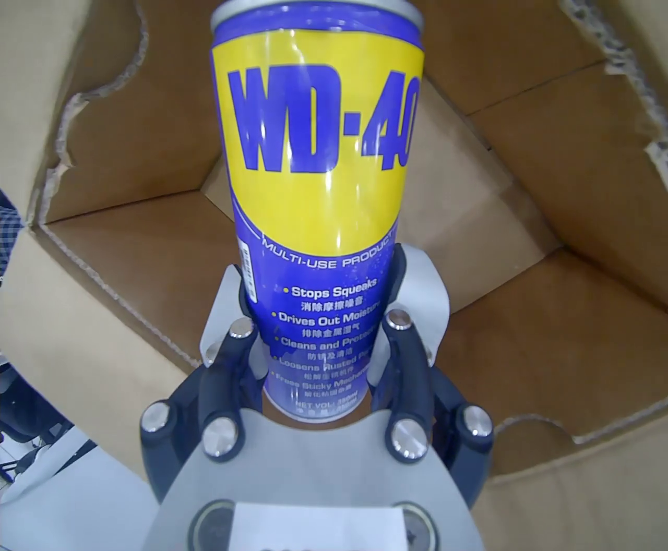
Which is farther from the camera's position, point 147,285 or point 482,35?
point 147,285

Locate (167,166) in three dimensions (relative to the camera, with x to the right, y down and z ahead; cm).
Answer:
(-12.3, -8.0, 19.6)

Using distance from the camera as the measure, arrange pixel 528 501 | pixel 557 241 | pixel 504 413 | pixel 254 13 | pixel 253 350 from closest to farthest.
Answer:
1. pixel 254 13
2. pixel 253 350
3. pixel 528 501
4. pixel 504 413
5. pixel 557 241

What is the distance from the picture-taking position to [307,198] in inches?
2.66

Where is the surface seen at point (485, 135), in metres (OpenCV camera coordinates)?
(0.122, -0.098, 0.177)

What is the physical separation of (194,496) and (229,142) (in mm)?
85

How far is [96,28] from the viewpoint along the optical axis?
3.56 inches

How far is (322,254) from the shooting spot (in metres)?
0.07

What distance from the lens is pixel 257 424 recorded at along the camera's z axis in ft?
0.20

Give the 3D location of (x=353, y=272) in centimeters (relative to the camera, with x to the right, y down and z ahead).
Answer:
(1.0, 0.2, 8.1)

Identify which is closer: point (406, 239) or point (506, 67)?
point (506, 67)

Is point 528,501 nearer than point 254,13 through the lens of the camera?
No

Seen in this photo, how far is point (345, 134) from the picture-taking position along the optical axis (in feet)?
0.20

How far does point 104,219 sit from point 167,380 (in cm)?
11.8

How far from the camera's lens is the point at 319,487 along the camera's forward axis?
0.159 feet

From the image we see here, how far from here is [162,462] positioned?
60mm

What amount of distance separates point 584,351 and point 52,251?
32.6 cm

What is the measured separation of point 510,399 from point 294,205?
0.19m

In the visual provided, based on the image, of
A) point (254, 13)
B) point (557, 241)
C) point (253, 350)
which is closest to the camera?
point (254, 13)

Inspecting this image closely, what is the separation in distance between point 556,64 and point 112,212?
0.843 ft

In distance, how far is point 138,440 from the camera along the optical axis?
0.554 feet

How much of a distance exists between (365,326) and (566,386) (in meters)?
0.14

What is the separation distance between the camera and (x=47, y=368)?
16.1 centimetres
